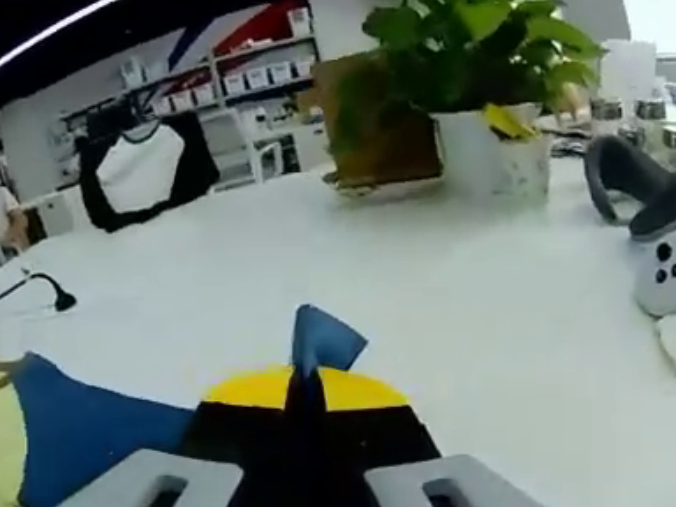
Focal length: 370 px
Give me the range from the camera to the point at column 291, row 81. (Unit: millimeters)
The camera is 4446 mm from the point at column 291, row 81.
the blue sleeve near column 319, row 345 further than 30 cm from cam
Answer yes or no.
no
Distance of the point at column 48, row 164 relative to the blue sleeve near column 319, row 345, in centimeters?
Estimated: 651.3 cm.
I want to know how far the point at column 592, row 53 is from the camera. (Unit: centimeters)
It's 40.9 cm away.
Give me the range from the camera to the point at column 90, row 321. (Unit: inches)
Roughly 15.8 in from the viewpoint.
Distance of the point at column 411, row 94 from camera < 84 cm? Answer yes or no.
yes
